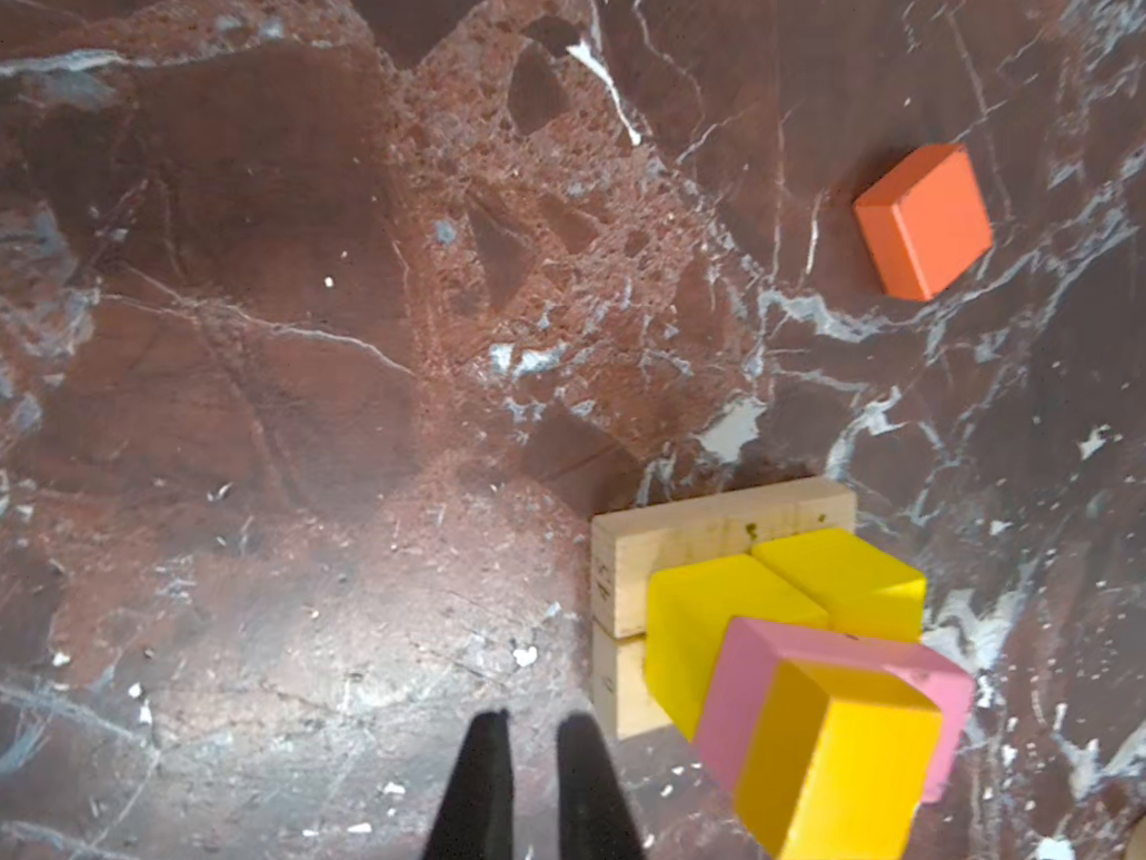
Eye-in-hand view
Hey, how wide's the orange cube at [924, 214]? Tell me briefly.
1.3 inches wide.
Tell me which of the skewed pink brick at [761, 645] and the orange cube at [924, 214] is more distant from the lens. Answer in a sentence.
The orange cube is further.
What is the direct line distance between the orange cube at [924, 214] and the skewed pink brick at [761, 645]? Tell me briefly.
Roughly 4.7 inches.
